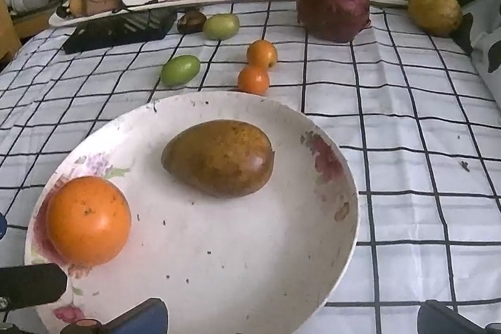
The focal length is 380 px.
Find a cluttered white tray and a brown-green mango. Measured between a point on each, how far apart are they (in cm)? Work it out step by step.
Cluttered white tray: at (217, 1), depth ≈ 42.6 cm
Brown-green mango: at (218, 157), depth ≈ 21.6 cm
Gap across the image ≈ 24.0 cm
Depth gap = 42.6 - 21.6 = 21.0 cm
Straight-line distance = √(gap across the image² + depth gap²) = √(24.0² + 21.0²) = 31.9 cm
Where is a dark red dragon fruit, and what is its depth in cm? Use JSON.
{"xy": [333, 7], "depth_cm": 32.9}
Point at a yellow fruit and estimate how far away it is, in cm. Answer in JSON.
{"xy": [435, 9], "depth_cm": 35.4}
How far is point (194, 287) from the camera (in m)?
0.204
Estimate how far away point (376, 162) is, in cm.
26.3
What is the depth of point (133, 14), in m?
0.416
